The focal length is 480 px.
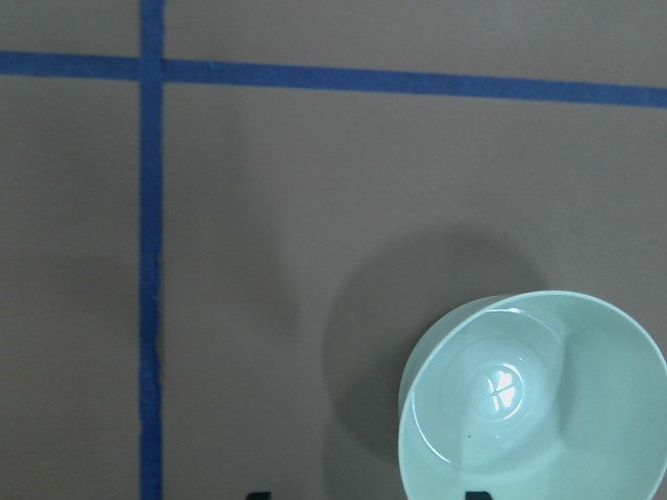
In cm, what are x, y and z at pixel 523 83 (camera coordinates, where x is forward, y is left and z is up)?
(22.5, -8.8, 7.9)

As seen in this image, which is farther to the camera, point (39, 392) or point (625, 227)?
point (625, 227)

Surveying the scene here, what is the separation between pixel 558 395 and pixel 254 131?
190mm

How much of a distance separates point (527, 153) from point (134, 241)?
18.4 cm

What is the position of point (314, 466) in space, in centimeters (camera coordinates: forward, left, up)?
(23.3, 1.0, -10.3)

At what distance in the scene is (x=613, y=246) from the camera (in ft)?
0.784

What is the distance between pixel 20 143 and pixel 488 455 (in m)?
0.256

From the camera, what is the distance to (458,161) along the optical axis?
22.5 cm

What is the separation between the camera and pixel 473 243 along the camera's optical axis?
0.757 ft

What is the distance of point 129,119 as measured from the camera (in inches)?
8.17

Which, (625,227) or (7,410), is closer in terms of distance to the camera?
(7,410)

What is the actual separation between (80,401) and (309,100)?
0.555 ft

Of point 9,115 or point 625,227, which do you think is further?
point 625,227

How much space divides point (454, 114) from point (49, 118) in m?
0.177

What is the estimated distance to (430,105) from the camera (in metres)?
0.221

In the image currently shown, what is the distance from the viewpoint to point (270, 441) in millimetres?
229

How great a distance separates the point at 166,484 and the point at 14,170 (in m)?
0.156

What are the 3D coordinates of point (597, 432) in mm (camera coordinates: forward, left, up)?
(223, -122, -83)

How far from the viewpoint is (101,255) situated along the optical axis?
0.696 feet

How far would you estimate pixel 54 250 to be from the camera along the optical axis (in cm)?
21.0

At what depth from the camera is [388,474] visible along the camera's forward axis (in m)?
0.239
